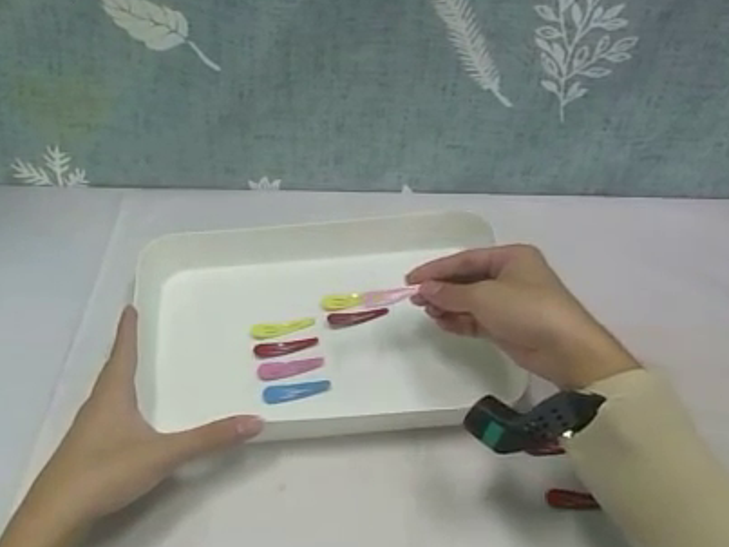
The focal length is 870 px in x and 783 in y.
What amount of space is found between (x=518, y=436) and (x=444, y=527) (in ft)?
0.350

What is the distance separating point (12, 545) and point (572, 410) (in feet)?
1.033

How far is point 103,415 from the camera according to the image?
0.549 metres

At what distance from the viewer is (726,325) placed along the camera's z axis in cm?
63.5

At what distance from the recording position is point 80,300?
69.2 centimetres

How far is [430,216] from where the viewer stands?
688 mm

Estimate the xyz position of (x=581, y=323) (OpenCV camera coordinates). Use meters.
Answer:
(0.125, 0.031, 0.504)

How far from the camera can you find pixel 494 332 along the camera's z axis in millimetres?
535

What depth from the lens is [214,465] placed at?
0.590 m

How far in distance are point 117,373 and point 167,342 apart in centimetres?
8.0

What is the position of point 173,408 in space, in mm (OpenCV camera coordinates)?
(-131, 102, 614)

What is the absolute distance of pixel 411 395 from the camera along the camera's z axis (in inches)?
23.74

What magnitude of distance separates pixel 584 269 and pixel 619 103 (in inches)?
5.72

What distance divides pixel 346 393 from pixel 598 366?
18.5 cm

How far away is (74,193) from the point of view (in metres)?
0.777

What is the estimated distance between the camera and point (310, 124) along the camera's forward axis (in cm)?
70.5

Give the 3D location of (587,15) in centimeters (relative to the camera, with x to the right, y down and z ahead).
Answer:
(15.9, -20.3, 60.4)
